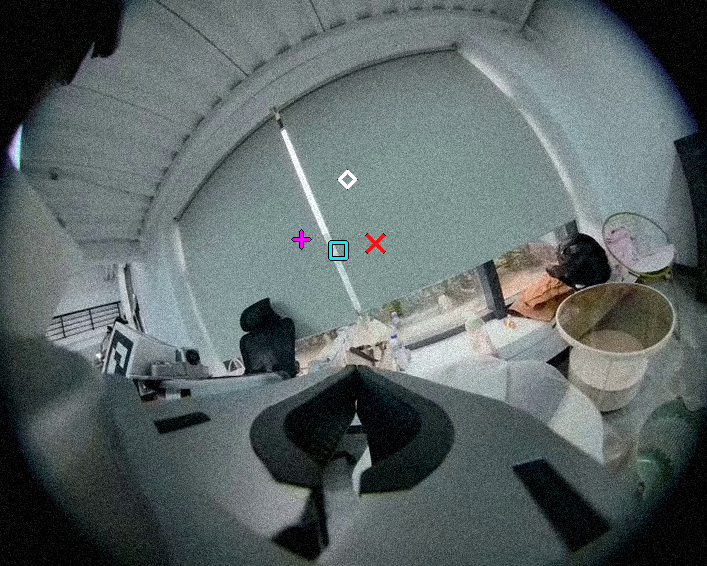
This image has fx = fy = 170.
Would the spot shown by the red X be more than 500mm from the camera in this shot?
yes
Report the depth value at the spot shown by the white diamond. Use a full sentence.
From where the picture was taken, the spot shown by the white diamond is about 943mm away.
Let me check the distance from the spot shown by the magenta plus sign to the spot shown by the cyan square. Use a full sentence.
Measured in 3D, the distance from the spot shown by the magenta plus sign to the spot shown by the cyan square is 276mm.
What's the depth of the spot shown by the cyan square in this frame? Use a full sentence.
In camera coordinates, the spot shown by the cyan square has a depth of 1013mm.
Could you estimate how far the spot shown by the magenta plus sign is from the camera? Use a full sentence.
The spot shown by the magenta plus sign has a depth from the camera of 1055mm.
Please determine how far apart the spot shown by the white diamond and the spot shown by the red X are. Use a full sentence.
The segment joining the spot shown by the white diamond and the spot shown by the red X has a length of 445mm.
